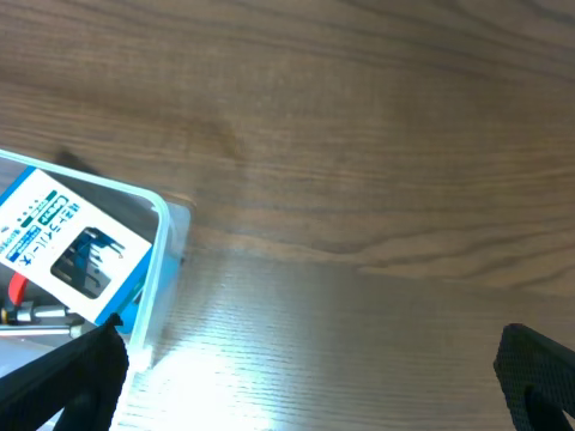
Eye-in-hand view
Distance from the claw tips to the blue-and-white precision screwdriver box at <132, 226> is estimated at 31 cm.
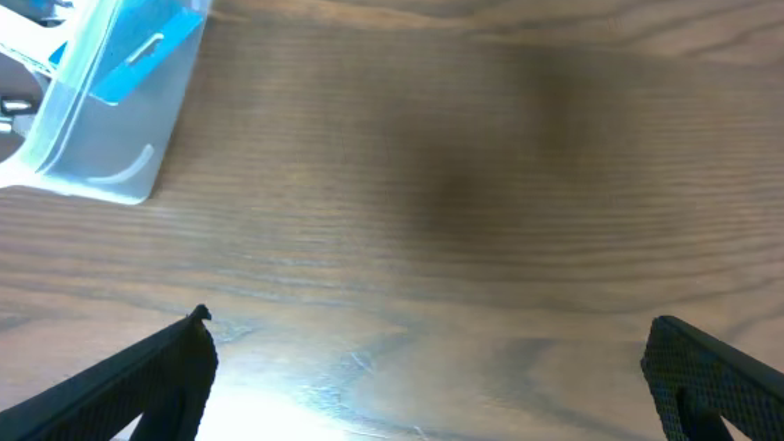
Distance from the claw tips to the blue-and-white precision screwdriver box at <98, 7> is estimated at 18 cm.
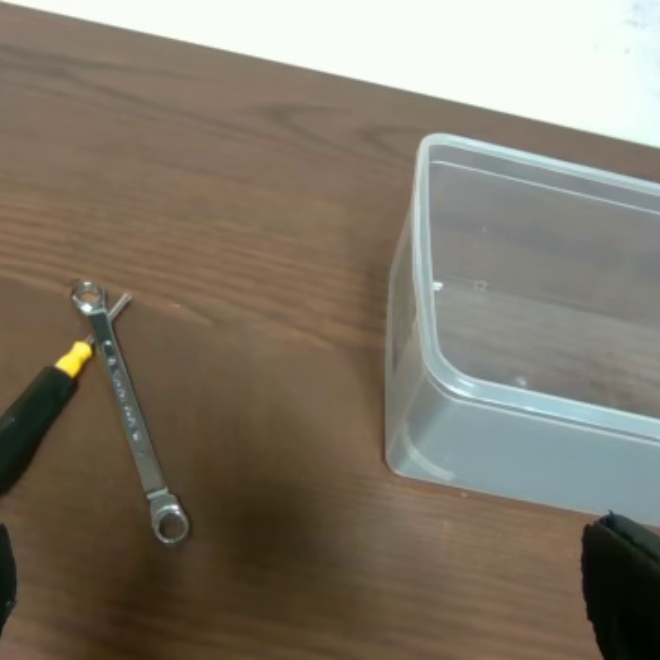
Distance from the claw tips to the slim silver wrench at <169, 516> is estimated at 20 cm.
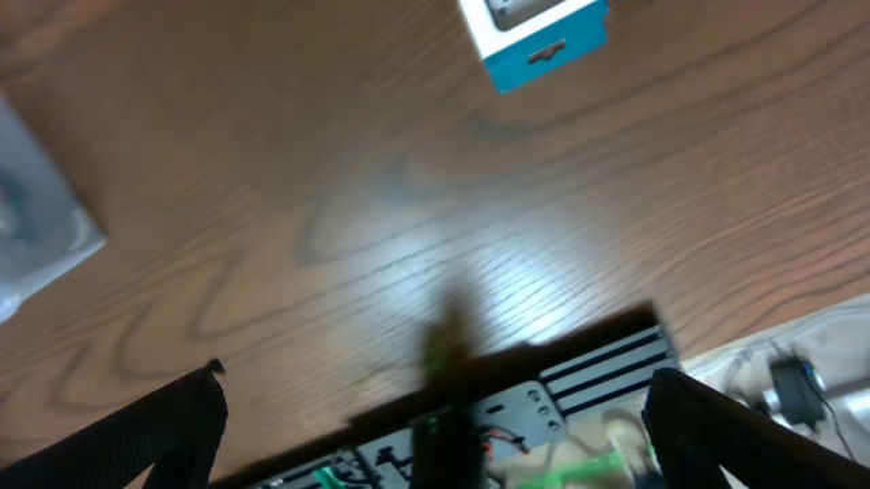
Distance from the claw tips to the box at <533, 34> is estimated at 23 cm.
